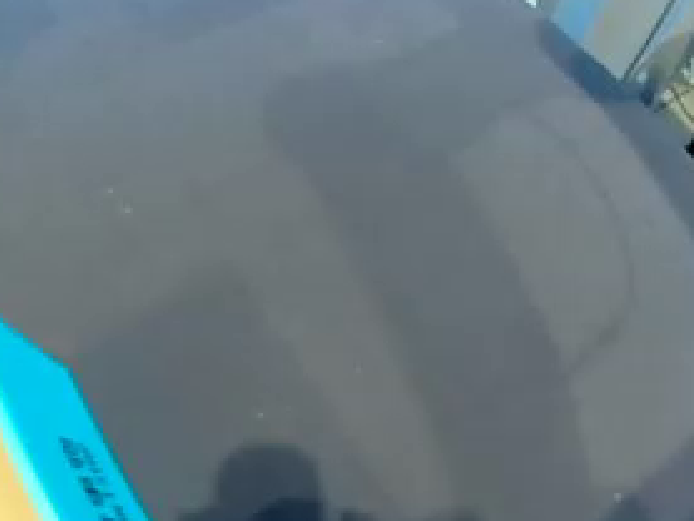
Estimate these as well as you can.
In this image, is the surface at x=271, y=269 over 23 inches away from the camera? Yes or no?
no

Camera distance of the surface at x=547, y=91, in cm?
about 51.7 centimetres

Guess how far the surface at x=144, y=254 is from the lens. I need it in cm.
about 38.5 centimetres

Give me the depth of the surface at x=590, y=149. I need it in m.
about 0.486 metres

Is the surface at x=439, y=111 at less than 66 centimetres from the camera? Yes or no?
yes

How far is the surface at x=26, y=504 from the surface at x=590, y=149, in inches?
about 22.6 inches

